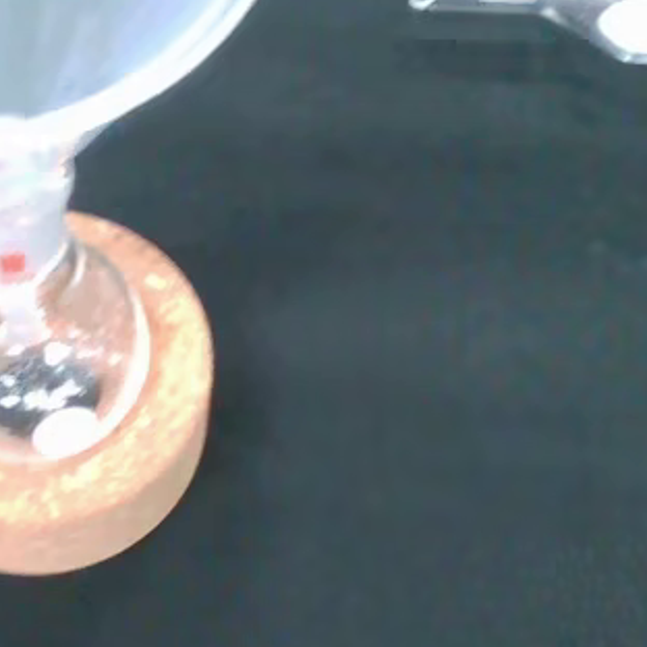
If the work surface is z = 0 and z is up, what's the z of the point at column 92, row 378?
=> About 3.9 centimetres
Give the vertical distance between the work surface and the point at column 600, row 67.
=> About 0.0 centimetres
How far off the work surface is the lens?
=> About 27.0 centimetres
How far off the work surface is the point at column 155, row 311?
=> About 3.1 centimetres
